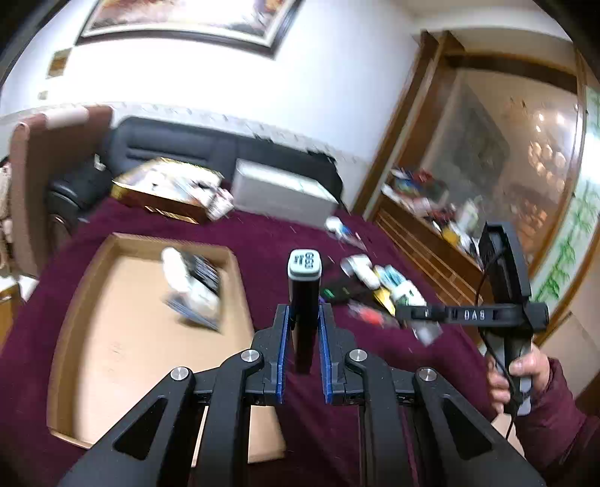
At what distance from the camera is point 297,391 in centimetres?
22.8

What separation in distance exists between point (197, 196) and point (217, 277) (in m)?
0.259

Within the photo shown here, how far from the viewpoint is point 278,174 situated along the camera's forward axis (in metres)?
0.739

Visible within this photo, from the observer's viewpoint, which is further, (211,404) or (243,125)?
(243,125)

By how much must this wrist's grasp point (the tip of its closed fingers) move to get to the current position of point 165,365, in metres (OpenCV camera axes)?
(-0.140, 0.082, 0.057)

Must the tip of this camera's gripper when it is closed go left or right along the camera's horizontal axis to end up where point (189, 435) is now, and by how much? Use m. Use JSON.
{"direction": "left", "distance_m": 0.032}

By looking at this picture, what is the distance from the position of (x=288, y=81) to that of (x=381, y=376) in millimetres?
1891

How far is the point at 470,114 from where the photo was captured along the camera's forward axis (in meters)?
1.070

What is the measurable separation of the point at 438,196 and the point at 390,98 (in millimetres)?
1106

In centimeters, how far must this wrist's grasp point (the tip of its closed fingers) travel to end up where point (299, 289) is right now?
4.3

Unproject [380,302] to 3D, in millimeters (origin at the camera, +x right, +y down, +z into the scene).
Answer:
(158, 98, 437)

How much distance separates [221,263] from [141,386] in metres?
0.229

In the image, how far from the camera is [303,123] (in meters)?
1.623

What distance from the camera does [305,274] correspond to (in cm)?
8.8

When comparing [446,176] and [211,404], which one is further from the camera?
[446,176]

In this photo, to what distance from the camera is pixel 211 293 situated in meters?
0.258

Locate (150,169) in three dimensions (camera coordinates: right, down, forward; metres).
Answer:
(-0.415, -0.233, 0.507)

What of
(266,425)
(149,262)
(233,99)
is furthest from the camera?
(233,99)

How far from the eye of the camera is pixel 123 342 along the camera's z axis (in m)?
0.181

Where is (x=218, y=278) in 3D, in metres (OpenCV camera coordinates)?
(-0.109, 0.033, 0.287)

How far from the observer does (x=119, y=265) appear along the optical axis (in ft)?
0.867

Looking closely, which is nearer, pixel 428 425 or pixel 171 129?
pixel 428 425

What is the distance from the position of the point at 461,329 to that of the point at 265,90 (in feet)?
5.962

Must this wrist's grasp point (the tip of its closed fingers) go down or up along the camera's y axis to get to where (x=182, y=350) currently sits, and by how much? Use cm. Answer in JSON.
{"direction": "down", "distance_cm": 7.2}

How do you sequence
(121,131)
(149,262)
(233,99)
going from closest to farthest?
(149,262)
(121,131)
(233,99)

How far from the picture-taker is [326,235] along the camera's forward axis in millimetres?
655

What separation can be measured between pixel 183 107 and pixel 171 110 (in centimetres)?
9.8
